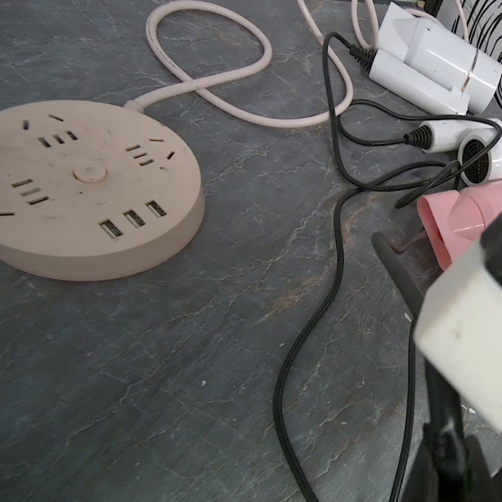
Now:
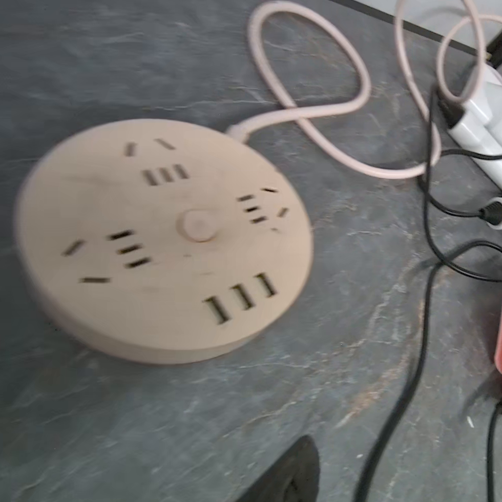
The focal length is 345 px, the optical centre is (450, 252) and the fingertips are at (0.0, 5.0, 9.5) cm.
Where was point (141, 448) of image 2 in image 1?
[76, 339]
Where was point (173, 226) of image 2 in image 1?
[68, 173]
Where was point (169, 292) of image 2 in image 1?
[67, 219]
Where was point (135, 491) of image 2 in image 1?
[73, 367]
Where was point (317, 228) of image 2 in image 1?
[226, 174]
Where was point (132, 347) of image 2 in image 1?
[38, 257]
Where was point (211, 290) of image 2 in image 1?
[105, 215]
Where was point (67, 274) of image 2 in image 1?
out of view
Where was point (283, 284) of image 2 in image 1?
[172, 207]
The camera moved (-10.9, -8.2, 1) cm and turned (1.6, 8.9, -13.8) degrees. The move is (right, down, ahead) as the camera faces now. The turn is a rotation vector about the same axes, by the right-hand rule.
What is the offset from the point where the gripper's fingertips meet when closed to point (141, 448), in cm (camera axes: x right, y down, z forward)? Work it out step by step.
In image 1: (76, 339)
Lens distortion: small
With the camera's turn undone = (76, 339) rotated by (-1.6, -8.9, 13.8) degrees = (-83, 249)
Disparity in x = -83 - 141 = -224 px
Pixels from centre = -83 - 450 = -533 px
Depth = (focal length * move right - pixels from centre * move ahead) / disparity = (345 * (-10.9) - (-533) * 1) / (-224) = (-3760.5 - (-533)) / (-224) = -3227.5 / (-224) = 14.4 cm
Right of the camera ~ -12.9 cm
Down from the camera ~ 7.7 cm
Offset = (right, down, depth) - fingertips = (-12.9, 7.7, 14.4) - (0.0, 5.0, 9.5) = (-12.9, 2.7, 4.9) cm
Between the fingers? no
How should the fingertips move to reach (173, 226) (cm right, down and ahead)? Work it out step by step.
In image 1: (68, 173)
Lens distortion: small
With the camera's turn undone = (68, 173) rotated by (-1.6, -8.9, 13.8) degrees = (-33, 54)
Disparity in x = -33 - 173 = -206 px
Pixels from centre = -33 - 450 = -483 px
Depth = (focal length * move right - pixels from centre * move ahead) / disparity = (345 * (-10.9) - (-483) * 1) / (-206) = (-3760.5 - (-483)) / (-206) = -3277.5 / (-206) = 15.9 cm
Right of the camera = (x - centre x) * depth / focal length = (173 - 450) * 15.9 / 345 = -12.8 cm
Down from the camera = (y - centre y) * depth / focal length = (226 - 252) * 15.9 / 345 = -1.2 cm
Offset = (right, down, depth) - fingertips = (-12.8, -1.2, 15.9) - (0.0, 5.0, 9.5) = (-12.8, -6.2, 6.4) cm
Between the fingers? no
